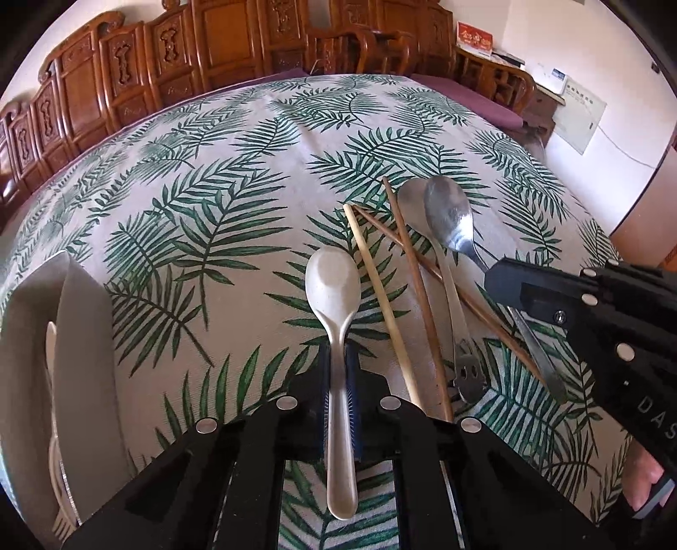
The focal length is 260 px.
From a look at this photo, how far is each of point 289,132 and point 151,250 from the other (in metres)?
0.20

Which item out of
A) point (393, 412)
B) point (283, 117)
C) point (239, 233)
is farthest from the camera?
point (283, 117)

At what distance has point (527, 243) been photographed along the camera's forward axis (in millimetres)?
181

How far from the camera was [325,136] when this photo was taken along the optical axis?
250 mm

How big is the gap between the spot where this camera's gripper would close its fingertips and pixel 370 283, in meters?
0.05

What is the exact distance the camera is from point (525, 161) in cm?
27.3

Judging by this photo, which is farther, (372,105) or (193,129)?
(372,105)

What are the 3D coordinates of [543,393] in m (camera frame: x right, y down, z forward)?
(0.130, 0.067, 0.117)

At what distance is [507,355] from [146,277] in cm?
24.8

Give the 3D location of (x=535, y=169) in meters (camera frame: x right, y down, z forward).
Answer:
(0.284, -0.170, 0.265)

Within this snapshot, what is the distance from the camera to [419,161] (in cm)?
22.9

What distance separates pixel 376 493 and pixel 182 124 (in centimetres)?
48.6

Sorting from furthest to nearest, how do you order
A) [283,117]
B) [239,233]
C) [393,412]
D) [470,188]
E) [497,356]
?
[283,117]
[470,188]
[239,233]
[497,356]
[393,412]

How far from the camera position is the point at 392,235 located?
170 millimetres

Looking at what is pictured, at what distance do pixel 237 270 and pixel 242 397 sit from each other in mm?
79

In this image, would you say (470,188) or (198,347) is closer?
(198,347)

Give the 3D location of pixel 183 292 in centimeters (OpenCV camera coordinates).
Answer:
(-9.9, 0.3, 14.6)

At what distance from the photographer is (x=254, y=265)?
0.16 m

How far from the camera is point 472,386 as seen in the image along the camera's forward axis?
120 mm

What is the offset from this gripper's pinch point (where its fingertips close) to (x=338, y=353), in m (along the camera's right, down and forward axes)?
(0.001, -0.005, -0.014)

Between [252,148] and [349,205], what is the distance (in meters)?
0.14

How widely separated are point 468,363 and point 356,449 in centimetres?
8.8

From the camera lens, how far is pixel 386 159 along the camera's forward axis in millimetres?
226

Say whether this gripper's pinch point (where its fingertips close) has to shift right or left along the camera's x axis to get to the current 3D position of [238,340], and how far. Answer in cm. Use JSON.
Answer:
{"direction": "left", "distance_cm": 5.4}

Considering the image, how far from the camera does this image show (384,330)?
0.14 metres

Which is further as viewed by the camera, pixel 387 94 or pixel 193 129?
pixel 387 94

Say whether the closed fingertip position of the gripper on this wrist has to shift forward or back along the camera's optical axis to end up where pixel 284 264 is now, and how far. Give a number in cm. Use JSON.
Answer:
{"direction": "forward", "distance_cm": 2.8}
